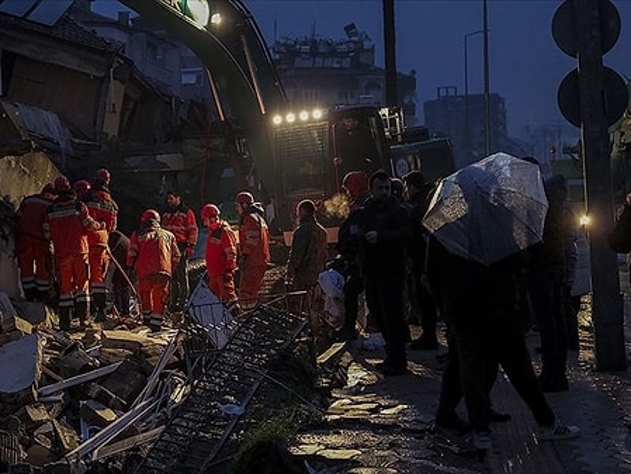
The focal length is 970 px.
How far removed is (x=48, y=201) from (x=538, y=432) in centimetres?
776

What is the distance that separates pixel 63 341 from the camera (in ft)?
30.9

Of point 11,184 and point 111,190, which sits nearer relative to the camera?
point 11,184

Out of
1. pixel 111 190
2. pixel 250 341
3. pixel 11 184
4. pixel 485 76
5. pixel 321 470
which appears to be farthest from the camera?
pixel 485 76

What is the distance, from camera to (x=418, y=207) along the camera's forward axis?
8562 mm

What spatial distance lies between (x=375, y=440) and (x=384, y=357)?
336cm

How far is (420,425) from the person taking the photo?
6.90 metres

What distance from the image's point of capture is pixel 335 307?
421 inches

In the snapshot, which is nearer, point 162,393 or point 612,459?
point 612,459

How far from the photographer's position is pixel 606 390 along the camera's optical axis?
7.94 meters

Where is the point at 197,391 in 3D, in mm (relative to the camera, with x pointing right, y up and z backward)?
(-819, -1073, -6700)

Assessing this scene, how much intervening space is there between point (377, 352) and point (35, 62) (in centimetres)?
1983

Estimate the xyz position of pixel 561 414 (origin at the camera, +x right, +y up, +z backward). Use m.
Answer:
(1.80, -1.29, -7.05)

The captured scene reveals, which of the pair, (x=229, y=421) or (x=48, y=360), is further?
(x=48, y=360)

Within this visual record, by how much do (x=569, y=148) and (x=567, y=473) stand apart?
64.9 ft

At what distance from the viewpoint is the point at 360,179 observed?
1200cm

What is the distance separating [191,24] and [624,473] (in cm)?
1026

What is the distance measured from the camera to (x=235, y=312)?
901 cm

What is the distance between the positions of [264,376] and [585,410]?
2401mm

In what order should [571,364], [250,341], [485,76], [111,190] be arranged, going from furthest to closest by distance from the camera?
[485,76], [111,190], [571,364], [250,341]

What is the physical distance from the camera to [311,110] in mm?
16391

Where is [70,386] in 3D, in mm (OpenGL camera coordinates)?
(-2046, -1246, -8080)

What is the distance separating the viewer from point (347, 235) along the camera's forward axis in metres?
8.86
